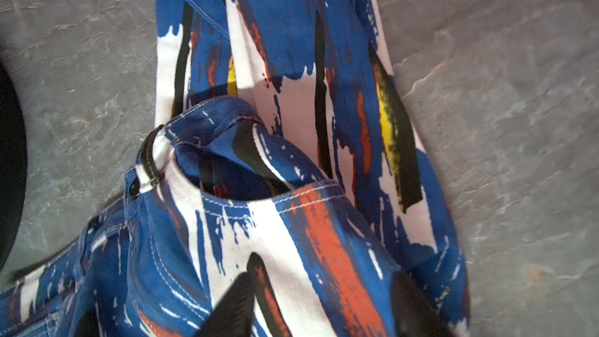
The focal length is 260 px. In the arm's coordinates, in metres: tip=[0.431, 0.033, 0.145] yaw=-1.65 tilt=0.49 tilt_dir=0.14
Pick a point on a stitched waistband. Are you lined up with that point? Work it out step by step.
Stitched waistband: at (307, 198)
Spot straight below the gripper: (331, 242)
Offset right in the image: about -0.014 m
Offset up in the image: about 0.023 m
Image right, in the arm's axes = (cos(yaw), sin(yaw)) = (cos(-1.65), sin(-1.65)) = (-0.079, -0.997)
Image up, in the arm's axes = (-sin(yaw), cos(yaw)) = (0.997, -0.079)
Move = offset right * image right + offset up * image up = -0.014 * (-0.079, -0.997) + 0.023 * (0.997, -0.079) = (0.024, 0.012) m
Target = tip + move = (0.431, 0.033) + (0.024, 0.012) = (0.455, 0.045) m
Distance to move = sqrt(0.024^2 + 0.012^2) = 0.027 m
Lined up (within 0.02 m)? 0.027 >= 0.02, so no
